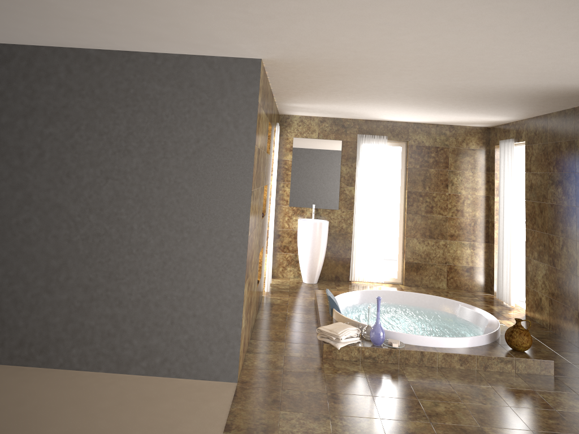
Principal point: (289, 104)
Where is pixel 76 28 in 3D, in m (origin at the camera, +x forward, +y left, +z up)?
(3.46, 1.51, 0.54)

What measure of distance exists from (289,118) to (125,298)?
440 centimetres

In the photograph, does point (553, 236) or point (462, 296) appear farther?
point (462, 296)

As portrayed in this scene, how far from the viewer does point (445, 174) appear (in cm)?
763

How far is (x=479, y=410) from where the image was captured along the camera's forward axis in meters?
3.48

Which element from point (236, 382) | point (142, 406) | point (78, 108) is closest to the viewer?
point (142, 406)

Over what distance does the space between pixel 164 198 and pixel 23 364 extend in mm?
1619

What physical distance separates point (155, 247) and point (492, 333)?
3251 millimetres

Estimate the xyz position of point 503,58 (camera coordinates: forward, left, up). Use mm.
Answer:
(3510, -1537, 332)

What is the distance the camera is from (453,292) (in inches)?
283

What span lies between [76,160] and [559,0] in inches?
139

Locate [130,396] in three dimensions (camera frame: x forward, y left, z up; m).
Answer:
(3.35, 1.09, -2.00)

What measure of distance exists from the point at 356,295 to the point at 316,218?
5.85 feet

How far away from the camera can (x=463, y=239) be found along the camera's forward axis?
7.49 metres

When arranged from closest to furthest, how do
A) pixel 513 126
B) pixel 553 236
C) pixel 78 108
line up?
pixel 78 108 < pixel 553 236 < pixel 513 126

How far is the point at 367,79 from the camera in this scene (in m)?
4.60

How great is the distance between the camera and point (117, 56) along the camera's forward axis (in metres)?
4.04

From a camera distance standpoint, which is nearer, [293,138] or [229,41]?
[229,41]

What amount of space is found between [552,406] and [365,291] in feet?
8.56

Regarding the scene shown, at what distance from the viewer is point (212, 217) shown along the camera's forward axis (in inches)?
151

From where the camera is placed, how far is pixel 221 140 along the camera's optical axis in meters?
3.93

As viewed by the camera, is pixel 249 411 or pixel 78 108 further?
pixel 78 108

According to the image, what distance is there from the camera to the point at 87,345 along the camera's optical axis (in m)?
3.73
